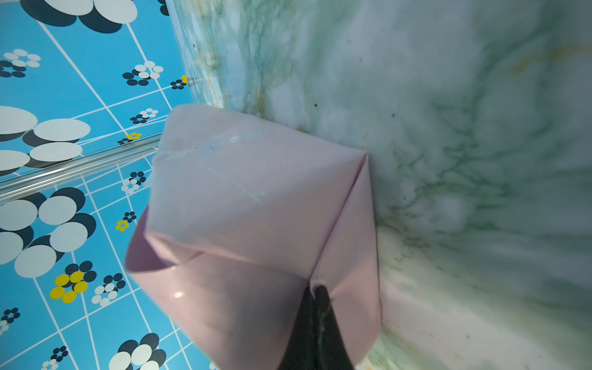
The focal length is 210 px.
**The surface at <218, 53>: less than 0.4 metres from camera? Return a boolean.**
true

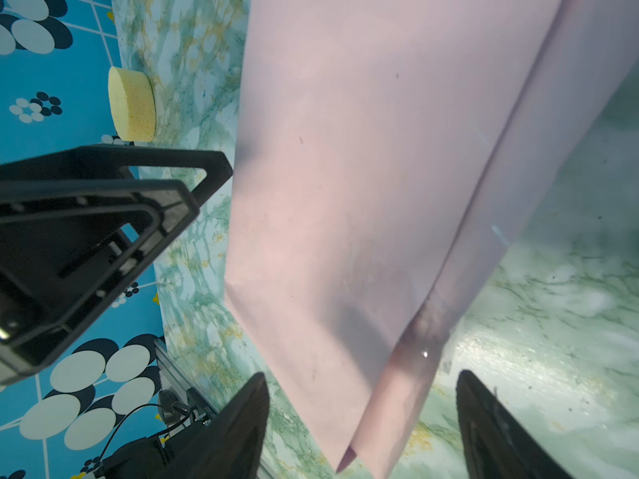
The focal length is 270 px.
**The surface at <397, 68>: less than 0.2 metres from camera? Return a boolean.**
true

